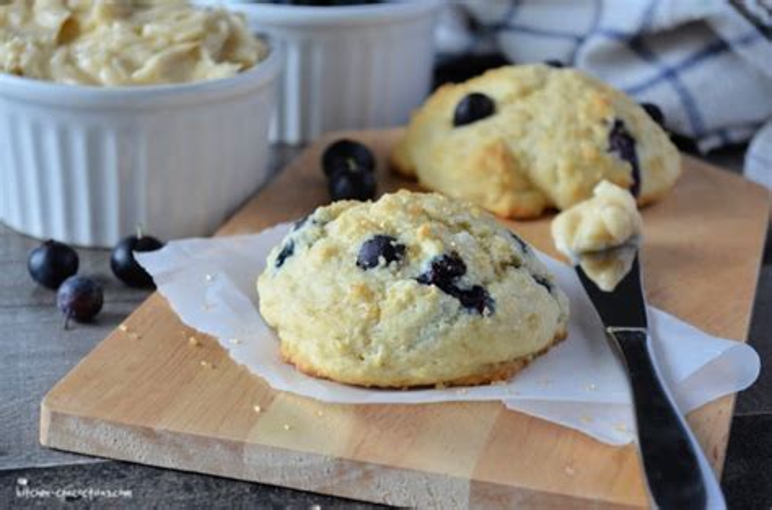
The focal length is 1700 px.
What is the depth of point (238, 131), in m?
0.53
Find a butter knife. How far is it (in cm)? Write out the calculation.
Location: (653, 401)
Endpoints: (579, 268), (693, 505)
Apparent span = sqrt((693 - 579)^2 + (505 - 268)^2) = 263 px
True span ≈ 6.0 cm
Distance from the camera = focal length * true span / apparent span = 1700 * 6.0 / 263 = 38.8 cm
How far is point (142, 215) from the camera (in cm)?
51.1
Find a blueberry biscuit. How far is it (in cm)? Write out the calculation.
Location: (407, 295)
Endpoints: (258, 282), (567, 305)
Apparent span = sqrt((567 - 258)^2 + (305 - 282)^2) = 310 px
True span ≈ 7.7 cm
Distance from the camera = focal length * true span / apparent span = 1700 * 7.7 / 310 = 42.2 cm
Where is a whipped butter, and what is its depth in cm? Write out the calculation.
Location: (601, 233)
Endpoints: (596, 284), (606, 181)
Apparent span = sqrt((606 - 596)^2 + (284 - 181)^2) = 103 px
True span ≈ 3.0 cm
Distance from the camera = focal length * true span / apparent span = 1700 * 3.0 / 103 = 49.5 cm
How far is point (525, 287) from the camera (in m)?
0.43
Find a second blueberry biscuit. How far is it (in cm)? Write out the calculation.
Location: (536, 140)
Endpoints: (403, 140), (676, 150)
Apparent span = sqrt((676 - 403)^2 + (150 - 140)^2) = 273 px
True span ≈ 8.6 cm
Distance from the camera = focal length * true span / apparent span = 1700 * 8.6 / 273 = 53.6 cm
